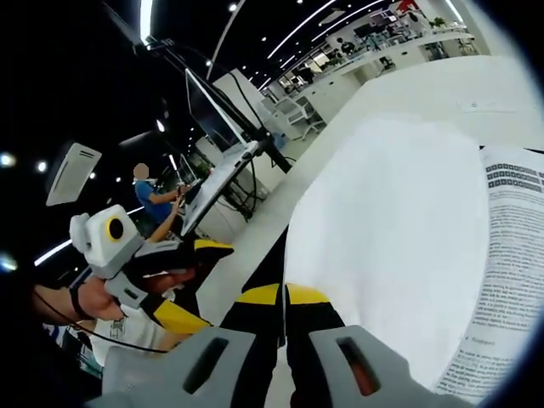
i need the depth for the spot at pixel [239, 101] around 12.2 ft
I need to know: is the spot at pixel [396, 82] over 0.9 ft from the camera? yes
closer to camera: the spot at pixel [239, 65] or the spot at pixel [144, 142]? the spot at pixel [144, 142]
Please determine how far apart the spot at pixel [254, 96] and the spot at pixel [239, 65] are. around 4.4 ft
